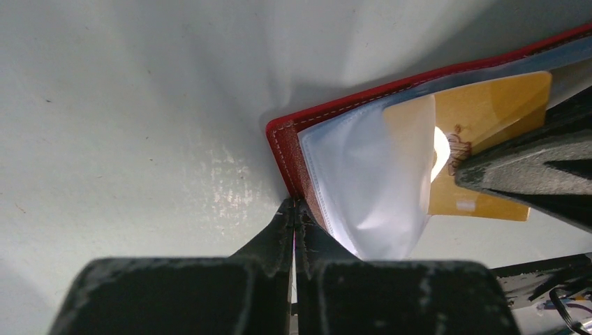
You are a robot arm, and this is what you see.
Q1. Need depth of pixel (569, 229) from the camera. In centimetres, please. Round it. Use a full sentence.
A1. Measured from the camera, pixel (569, 229) is 26 centimetres away.

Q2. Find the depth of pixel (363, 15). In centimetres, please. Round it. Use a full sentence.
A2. The distance between the lens and pixel (363, 15) is 9 centimetres.

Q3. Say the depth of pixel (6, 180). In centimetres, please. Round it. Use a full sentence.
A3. Looking through the camera, pixel (6, 180) is about 11 centimetres away.

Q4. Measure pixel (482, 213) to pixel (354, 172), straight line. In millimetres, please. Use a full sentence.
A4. The 3D distance between pixel (482, 213) and pixel (354, 172) comes to 73 millimetres.

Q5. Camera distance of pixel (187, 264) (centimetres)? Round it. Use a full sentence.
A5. The estimated depth of pixel (187, 264) from the camera is 3 centimetres.

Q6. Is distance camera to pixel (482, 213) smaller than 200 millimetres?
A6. Yes.

